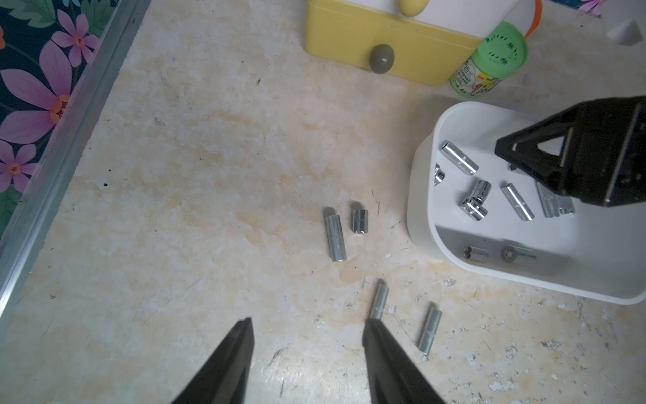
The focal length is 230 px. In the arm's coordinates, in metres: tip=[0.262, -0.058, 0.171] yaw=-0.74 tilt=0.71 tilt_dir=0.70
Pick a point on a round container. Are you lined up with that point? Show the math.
Round container: at (490, 59)
Going straight down, the gripper lands at: (298, 287)
Gap right in the picture ≈ 0.223 m
Gap up in the picture ≈ 0.244 m
Picture right, in the arm's axes = (cos(yaw), sin(yaw)) = (cos(-0.74), sin(-0.74)) = (0.738, -0.674)
Picture up, in the arm's axes = (-sin(yaw), cos(yaw)) = (0.674, 0.738)
Move = gap right × picture right + gap up × picture up = 0.223 × (0.738, -0.674) + 0.244 × (0.674, 0.738) = (0.329, 0.030) m
Target = tip + move = (0.262, -0.058) + (0.329, 0.030) = (0.591, -0.028) m
Distance to move = √(0.329² + 0.030²) = 0.330 m
Lined up (within 0.02 m)? 0.330 ≥ 0.02, so no
